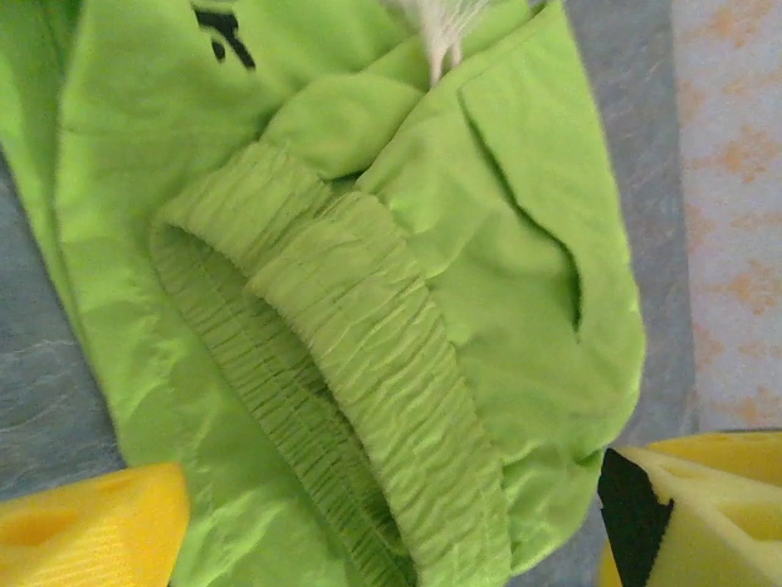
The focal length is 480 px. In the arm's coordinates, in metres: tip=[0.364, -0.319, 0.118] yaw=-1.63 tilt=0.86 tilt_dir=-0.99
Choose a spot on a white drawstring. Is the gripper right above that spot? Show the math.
White drawstring: pixel (442, 31)
Spot straight below the gripper: (209, 403)
Offset right in the picture ≈ 0.094 m
Offset up in the picture ≈ 0.152 m
Picture right, in the arm's axes = (cos(yaw), sin(yaw)) = (cos(-1.63), sin(-1.63)) = (-0.059, -0.998)
Picture up, in the arm's axes = (-sin(yaw), cos(yaw)) = (0.998, -0.059)
Move = offset right × picture right + offset up × picture up = 0.094 × (-0.059, -0.998) + 0.152 × (0.998, -0.059) = (0.146, -0.103) m
Target = tip + move = (0.364, -0.319) + (0.146, -0.103) = (0.510, -0.422) m
Length of the move = √(0.146² + (-0.103)²) = 0.179 m
Lined up (within 0.02 m)? 0.179 ≥ 0.02, so no
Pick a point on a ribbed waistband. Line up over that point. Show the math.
Ribbed waistband: pixel (367, 330)
Spot straight below the gripper: (209, 403)
Offset right in the picture ≈ 0.024 m
Offset up in the picture ≈ 0.025 m
Picture right, in the arm's axes = (cos(yaw), sin(yaw)) = (cos(-1.63), sin(-1.63)) = (-0.059, -0.998)
Picture up, in the arm's axes = (-sin(yaw), cos(yaw)) = (0.998, -0.059)
Move = offset right × picture right + offset up × picture up = 0.024 × (-0.059, -0.998) + 0.025 × (0.998, -0.059) = (0.024, -0.025) m
Target = tip + move = (0.364, -0.319) + (0.024, -0.025) = (0.388, -0.344) m
Length of the move = √(0.024² + (-0.025)²) = 0.035 m
Lined up to begin with (within 0.02 m)? 0.035 ≥ 0.02, so no
